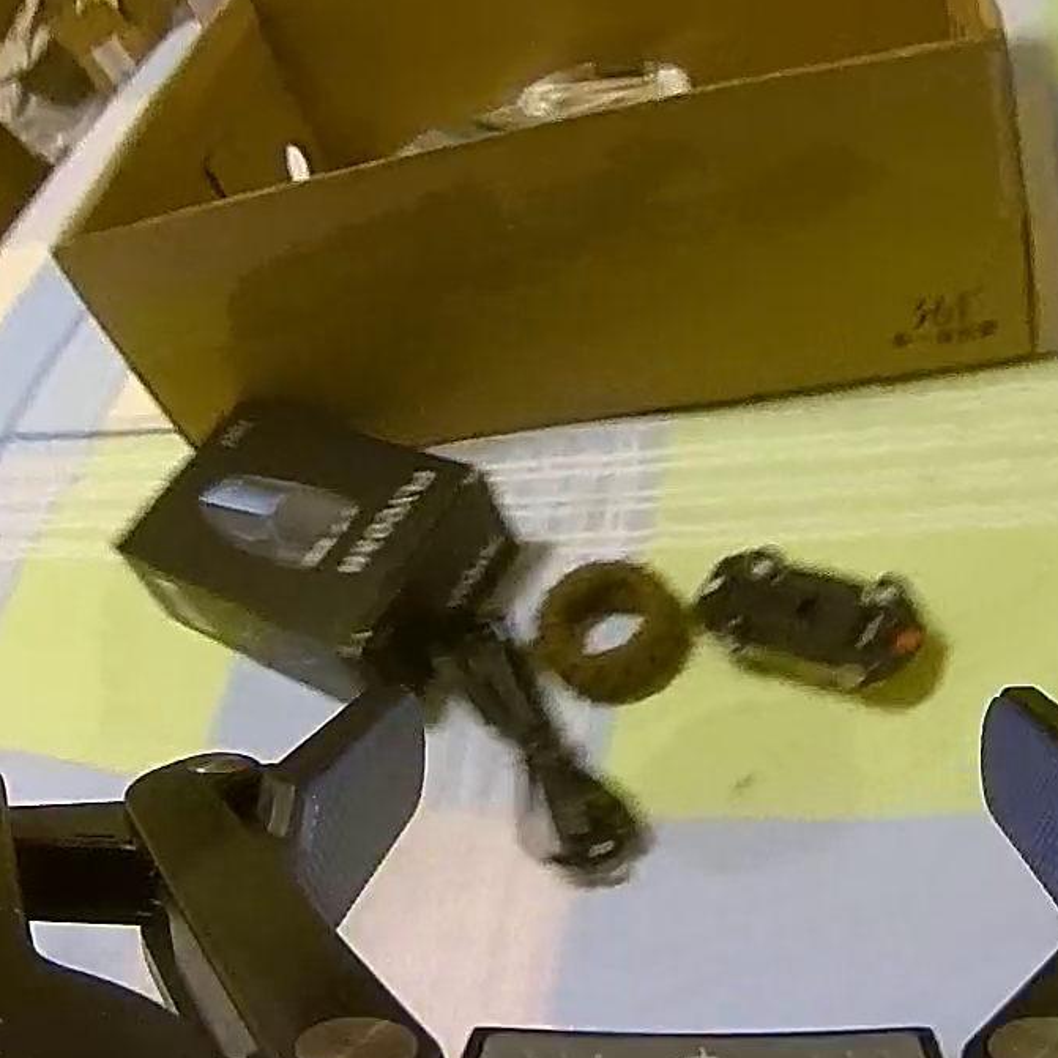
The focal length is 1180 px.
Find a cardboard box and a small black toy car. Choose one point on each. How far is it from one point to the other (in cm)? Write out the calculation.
Cardboard box: pixel (812, 219), depth ≈ 36.2 cm
Small black toy car: pixel (786, 618), depth ≈ 33.3 cm
Gap across the image ≈ 11.9 cm
Depth gap = 36.2 - 33.3 = 2.9 cm
Distance = √(gap across the image² + depth gap²) = √(11.9² + 2.9²) = 12.2 cm
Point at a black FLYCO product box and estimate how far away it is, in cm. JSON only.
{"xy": [322, 547], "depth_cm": 36.2}
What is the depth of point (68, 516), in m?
0.480
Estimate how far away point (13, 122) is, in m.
1.164
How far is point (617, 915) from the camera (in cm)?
29.9
